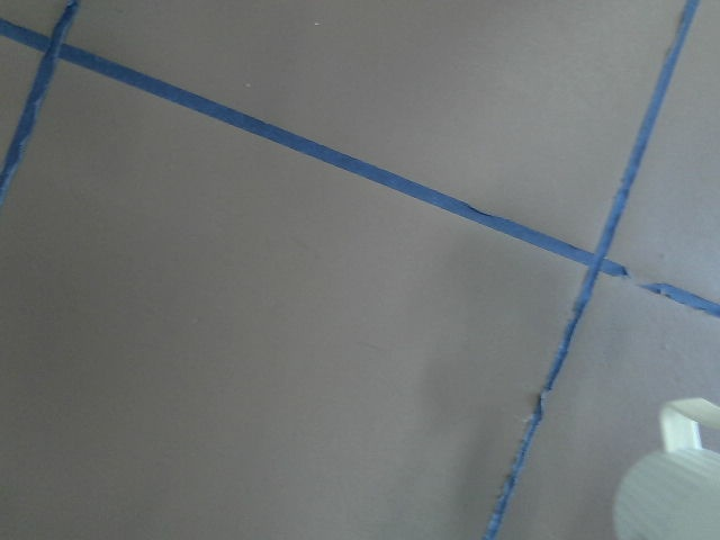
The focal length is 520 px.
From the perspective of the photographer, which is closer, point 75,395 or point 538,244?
point 75,395

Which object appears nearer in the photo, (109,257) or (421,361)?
(109,257)

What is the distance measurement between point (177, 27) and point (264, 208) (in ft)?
0.422

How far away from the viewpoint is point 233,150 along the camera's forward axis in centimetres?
35.0

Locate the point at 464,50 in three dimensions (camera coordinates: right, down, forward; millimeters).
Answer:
(73, -156, 367)

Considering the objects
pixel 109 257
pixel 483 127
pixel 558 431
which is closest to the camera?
pixel 109 257

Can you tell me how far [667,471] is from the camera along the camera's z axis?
0.267 metres

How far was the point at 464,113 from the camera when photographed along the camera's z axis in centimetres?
37.0

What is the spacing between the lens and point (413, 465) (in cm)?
38.4

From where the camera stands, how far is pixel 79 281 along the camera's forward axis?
0.342 metres

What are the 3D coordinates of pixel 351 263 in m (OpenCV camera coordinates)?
(-0.006, -0.007, 0.367)

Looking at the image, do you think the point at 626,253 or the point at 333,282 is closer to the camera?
the point at 333,282

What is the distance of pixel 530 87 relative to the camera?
376 mm

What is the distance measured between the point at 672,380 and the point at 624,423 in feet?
0.167

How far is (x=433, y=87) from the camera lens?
366mm

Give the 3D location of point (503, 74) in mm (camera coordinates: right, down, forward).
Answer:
(102, -141, 372)

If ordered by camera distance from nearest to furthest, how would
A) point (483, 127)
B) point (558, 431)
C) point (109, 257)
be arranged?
point (109, 257), point (483, 127), point (558, 431)

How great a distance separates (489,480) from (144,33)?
395 mm

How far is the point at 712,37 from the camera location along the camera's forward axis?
0.394 meters

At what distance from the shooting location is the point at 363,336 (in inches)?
14.65

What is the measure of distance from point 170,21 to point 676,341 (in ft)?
1.424

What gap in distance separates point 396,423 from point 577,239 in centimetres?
19.1

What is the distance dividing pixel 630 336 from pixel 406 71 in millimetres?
261
